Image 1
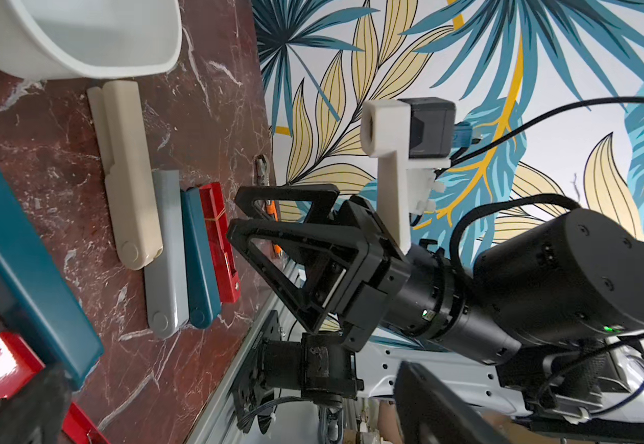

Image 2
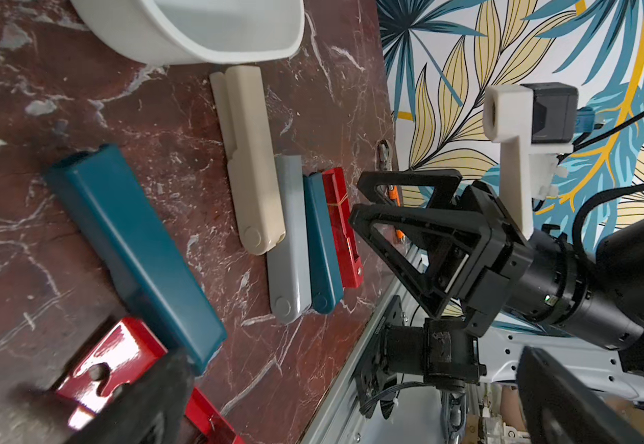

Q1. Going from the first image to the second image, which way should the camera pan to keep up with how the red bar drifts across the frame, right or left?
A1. right

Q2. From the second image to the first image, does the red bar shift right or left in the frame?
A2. left

